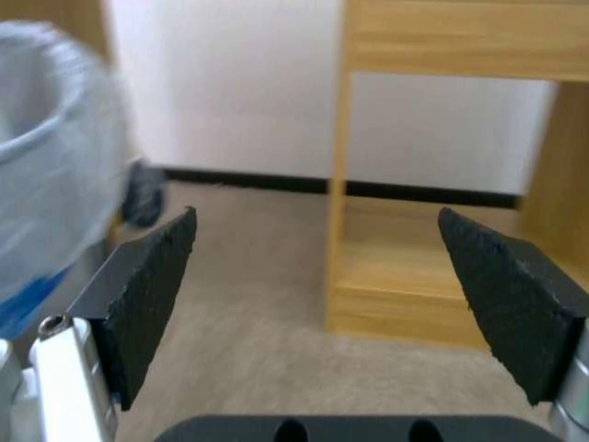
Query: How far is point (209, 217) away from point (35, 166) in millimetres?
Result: I'd say 726 mm.
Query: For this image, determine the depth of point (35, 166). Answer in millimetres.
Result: 254 mm.
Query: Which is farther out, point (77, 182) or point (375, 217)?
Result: Point (375, 217).
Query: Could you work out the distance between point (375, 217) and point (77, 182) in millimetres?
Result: They're about 662 mm apart.
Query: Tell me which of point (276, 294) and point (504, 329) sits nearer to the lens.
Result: It's point (504, 329).
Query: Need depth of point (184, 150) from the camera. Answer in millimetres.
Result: Close to 1171 mm.
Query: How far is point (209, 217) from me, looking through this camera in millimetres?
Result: 977 mm from the camera.
